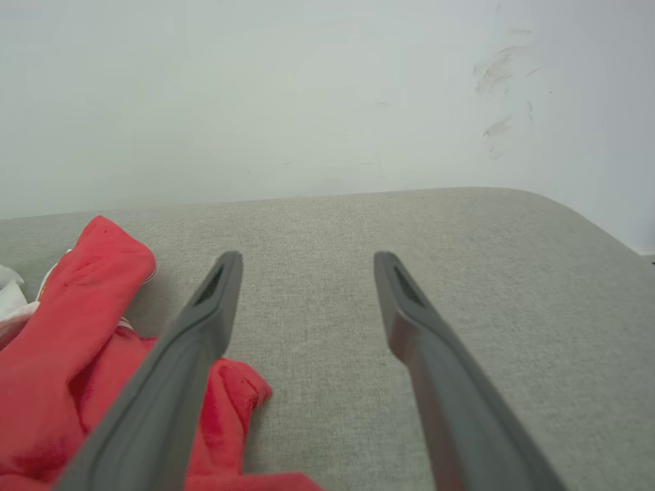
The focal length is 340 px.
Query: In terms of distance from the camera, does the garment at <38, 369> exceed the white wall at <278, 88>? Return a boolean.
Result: False
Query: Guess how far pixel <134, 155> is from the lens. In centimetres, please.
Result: About 54.3 centimetres
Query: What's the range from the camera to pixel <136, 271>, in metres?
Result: About 0.211 metres
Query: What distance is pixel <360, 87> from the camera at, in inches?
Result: About 20.6 inches
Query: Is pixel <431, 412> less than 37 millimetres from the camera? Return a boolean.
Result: False
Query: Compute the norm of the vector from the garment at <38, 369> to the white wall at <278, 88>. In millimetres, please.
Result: About 485 millimetres
